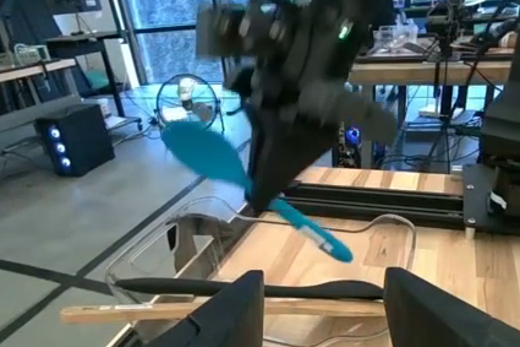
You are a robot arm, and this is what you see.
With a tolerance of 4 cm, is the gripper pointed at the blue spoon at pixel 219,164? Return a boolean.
false
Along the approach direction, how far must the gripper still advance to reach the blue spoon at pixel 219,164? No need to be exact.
around 0.19 m
